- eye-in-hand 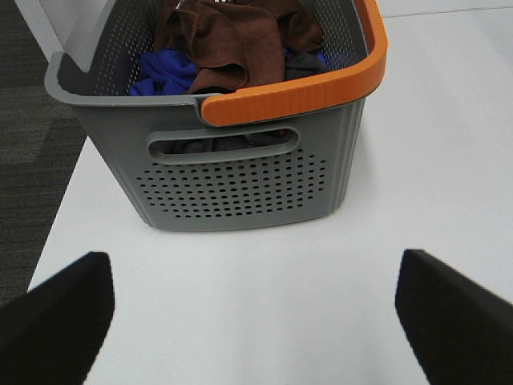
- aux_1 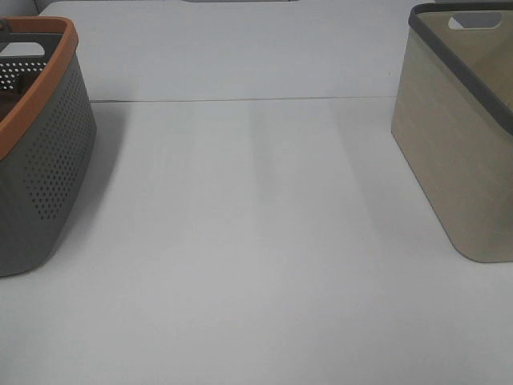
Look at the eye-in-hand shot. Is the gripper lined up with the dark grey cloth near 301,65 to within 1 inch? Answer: no
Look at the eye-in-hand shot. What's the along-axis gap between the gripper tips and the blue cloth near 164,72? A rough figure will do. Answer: 15 inches
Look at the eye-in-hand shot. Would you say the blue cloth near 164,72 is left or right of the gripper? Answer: left
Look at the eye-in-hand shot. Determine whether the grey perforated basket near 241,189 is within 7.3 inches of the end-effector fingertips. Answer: no
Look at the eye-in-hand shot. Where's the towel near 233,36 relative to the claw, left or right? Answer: left
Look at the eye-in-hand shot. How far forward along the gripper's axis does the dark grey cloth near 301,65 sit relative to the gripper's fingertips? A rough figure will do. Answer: 16 inches
